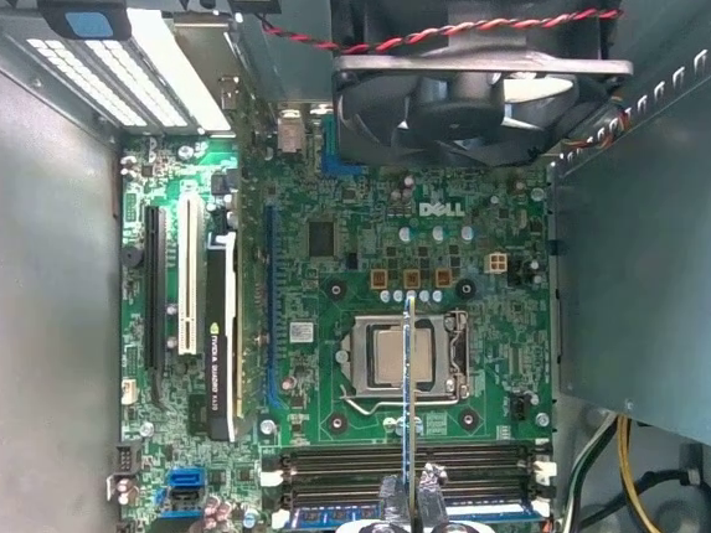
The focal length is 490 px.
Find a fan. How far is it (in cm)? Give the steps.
Position in the image: (457, 118)
Edge pixels: (340, 118), (581, 118)
Size in the image = 581 - 340 = 241 px
True size ≈ 9.3 cm
Depth = focal length * true size / size in the image = 490 * 9.3 / 241 = 18.9 cm
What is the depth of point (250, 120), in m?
0.226
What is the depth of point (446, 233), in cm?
28.5
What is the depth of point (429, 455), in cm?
27.7
